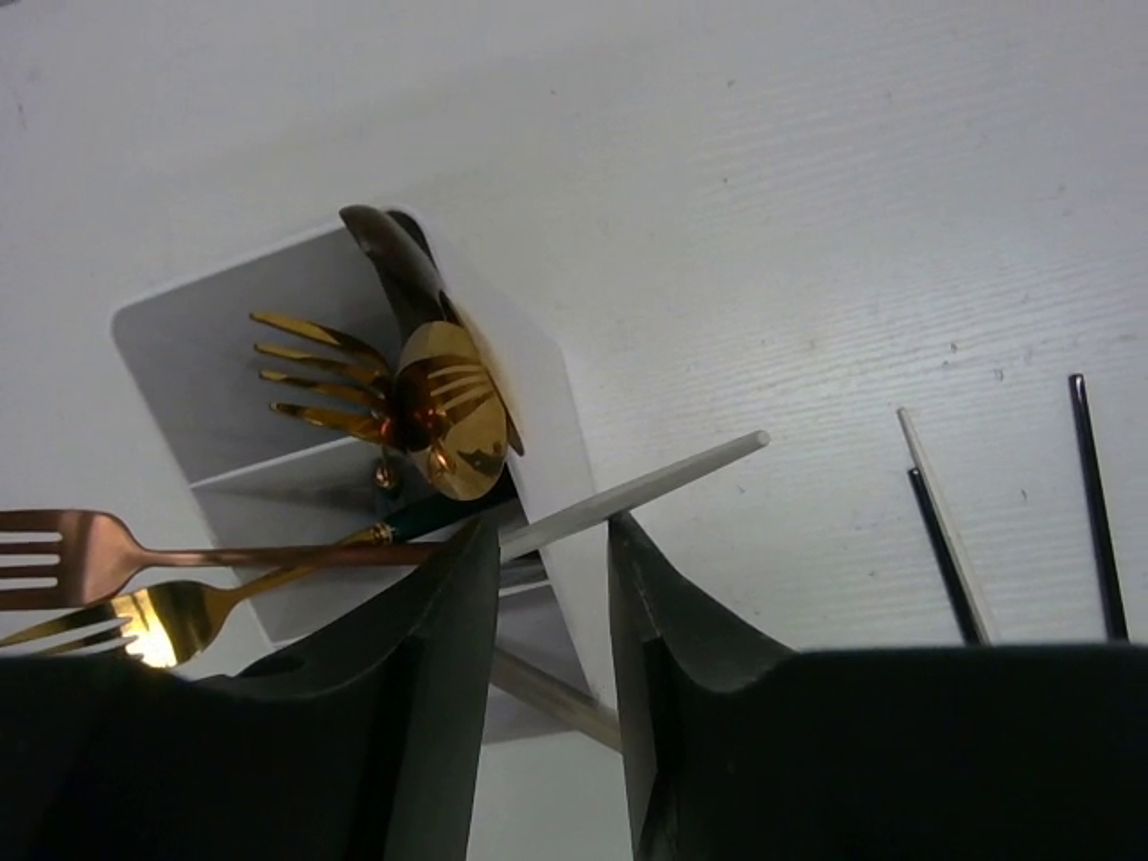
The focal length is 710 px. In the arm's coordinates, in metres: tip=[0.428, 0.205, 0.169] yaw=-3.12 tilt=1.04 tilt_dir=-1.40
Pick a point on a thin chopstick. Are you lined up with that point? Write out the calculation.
Thin chopstick: pixel (1089, 465)
Spot straight below the gripper: (651, 532)
Error right in the picture: about 0.157 m
Error up in the picture: about 0.022 m
Picture right, in the arm's axes = (cos(yaw), sin(yaw)) = (cos(-3.12), sin(-3.12)) = (-1.000, -0.022)
Picture up, in the arm's axes = (-sin(yaw), cos(yaw)) = (0.022, -1.000)
Move = error right * picture right + error up * picture up = 0.157 * (-1.000, -0.022) + 0.022 * (0.022, -1.000) = (-0.157, -0.025) m
New position = tip + move = (0.428, 0.205) + (-0.157, -0.025) = (0.271, 0.180) m
Distance to move = sqrt((-0.157)^2 + (-0.025)^2) = 0.159 m
Lined up (within 0.02 m)? 0.159 >= 0.02, so no
